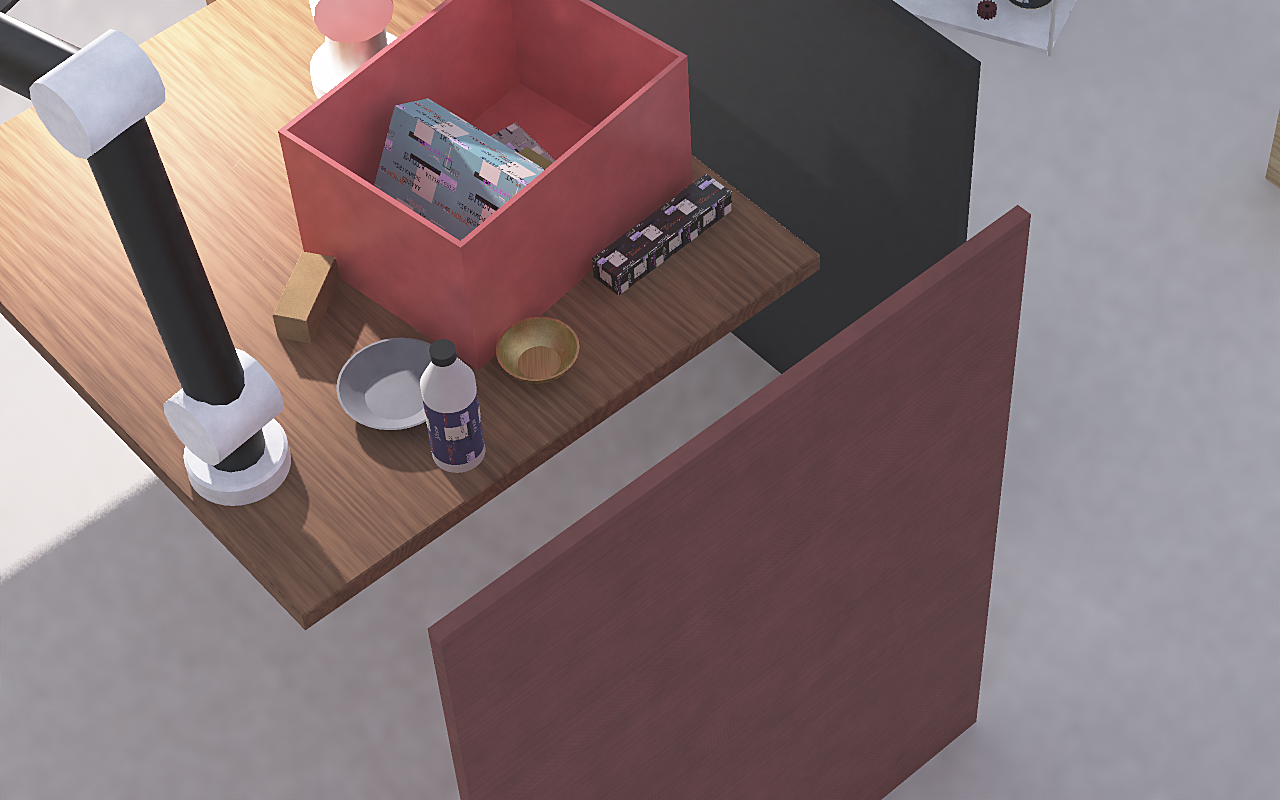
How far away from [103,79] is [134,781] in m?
1.344

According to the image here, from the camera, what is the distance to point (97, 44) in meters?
2.627

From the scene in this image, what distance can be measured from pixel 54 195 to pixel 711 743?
1107mm

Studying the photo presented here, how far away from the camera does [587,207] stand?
123.01 inches

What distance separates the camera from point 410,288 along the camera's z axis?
122.16 inches

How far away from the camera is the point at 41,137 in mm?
3401

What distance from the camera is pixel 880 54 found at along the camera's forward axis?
331.0 cm

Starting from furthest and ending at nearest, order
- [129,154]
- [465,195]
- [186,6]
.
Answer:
[186,6], [465,195], [129,154]

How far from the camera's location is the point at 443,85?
3286 mm

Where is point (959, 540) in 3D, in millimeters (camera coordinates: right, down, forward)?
(396, 174, 3208)

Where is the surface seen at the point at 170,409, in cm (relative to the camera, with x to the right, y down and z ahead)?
(-53.2, 1.1, 293.2)

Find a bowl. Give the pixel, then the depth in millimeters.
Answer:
(537, 349), 3129 millimeters

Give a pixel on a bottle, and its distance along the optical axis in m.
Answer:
(452, 410), 2.932 m

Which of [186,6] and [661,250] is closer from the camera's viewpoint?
[661,250]

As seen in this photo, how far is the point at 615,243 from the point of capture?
3189mm

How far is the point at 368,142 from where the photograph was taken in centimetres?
322.1

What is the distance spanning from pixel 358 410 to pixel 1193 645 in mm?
1324

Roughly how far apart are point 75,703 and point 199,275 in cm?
112.0

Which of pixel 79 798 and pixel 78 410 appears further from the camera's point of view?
pixel 78 410
